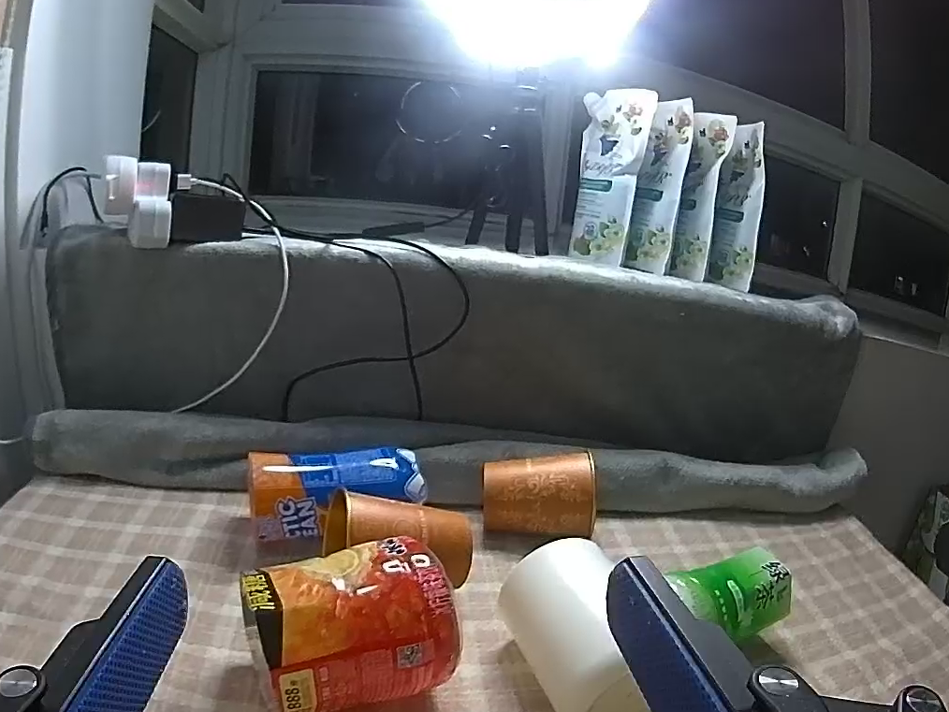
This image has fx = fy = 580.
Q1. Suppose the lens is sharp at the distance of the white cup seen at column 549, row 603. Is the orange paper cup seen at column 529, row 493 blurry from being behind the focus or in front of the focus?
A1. behind the focus

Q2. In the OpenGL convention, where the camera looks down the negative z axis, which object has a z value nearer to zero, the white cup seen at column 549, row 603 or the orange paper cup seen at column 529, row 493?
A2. the white cup

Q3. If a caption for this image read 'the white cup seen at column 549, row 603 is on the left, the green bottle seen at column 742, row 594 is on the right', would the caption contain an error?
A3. no

